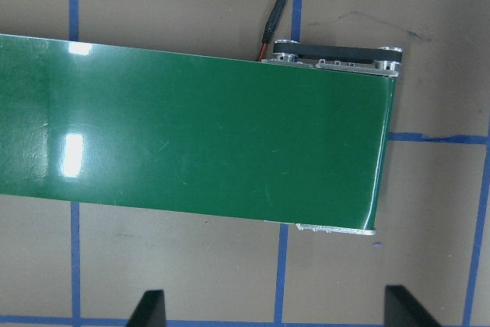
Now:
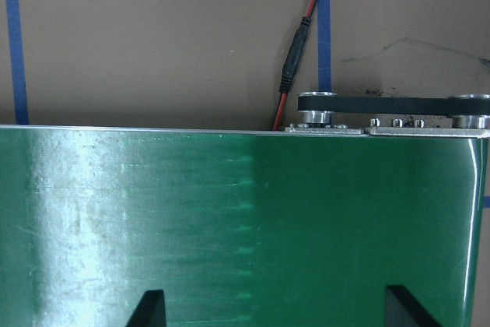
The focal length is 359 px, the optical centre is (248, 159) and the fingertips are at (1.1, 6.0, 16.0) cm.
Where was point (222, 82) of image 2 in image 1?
[221, 32]
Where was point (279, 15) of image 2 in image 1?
out of view
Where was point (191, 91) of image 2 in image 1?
[198, 36]
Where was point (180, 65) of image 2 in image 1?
[192, 16]
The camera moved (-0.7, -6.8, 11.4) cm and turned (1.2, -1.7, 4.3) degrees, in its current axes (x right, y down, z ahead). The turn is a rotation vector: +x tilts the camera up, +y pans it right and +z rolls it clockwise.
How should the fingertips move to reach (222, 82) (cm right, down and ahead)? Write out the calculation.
Match in image 1: (221, 32)
Lens distortion: small
Without the rotation = (221, 32) rotated by (-1.2, 1.7, -4.3) degrees = (223, 43)
Disparity in y = 43 − 82 = -39 px
Pixels from centre = 43 − 159 = -116 px
Depth = (focal length × move down − pixels from centre × move ahead) ÷ disparity = (359 × (-6.8) − (-116) × 11.4) ÷ (-39) = (-2441.2 − (-1322.4)) ÷ (-39) = -1118.8 ÷ (-39) = 28.7 cm
Right of the camera = (x − centre x) × depth ÷ focal length = (222 − 248) × 28.7 ÷ 359 = -2.1 cm
Down from the camera = (y − centre y) × depth ÷ focal length = (82 − 159) × 28.7 ÷ 359 = -6.2 cm
From the fingertips = (right, down, depth) − fingertips = (-2.1, -6.2, 28.7) − (1.1, 6.0, 16.0) = (-3.2, -12.2, 12.7) cm
Between the fingers? no
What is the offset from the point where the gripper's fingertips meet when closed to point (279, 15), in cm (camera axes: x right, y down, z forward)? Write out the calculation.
Match in image 1: out of view, so can't triangulate
Depth by eye ≈ 28.2 cm
Right of the camera = (x − centre x) × depth ÷ focal length = (279 − 248) × 28.2 ÷ 359 = 2.4 cm
Down from the camera = (y − centre y) × depth ÷ focal length = (15 − 159) × 28.2 ÷ 359 = -11.3 cm
From the fingertips = (right, down, depth) − fingertips = (2.4, -11.3, 28.2) − (1.1, 6.0, 16.0) = (1.3, -17.3, 12.2) cm
Between the fingers? no
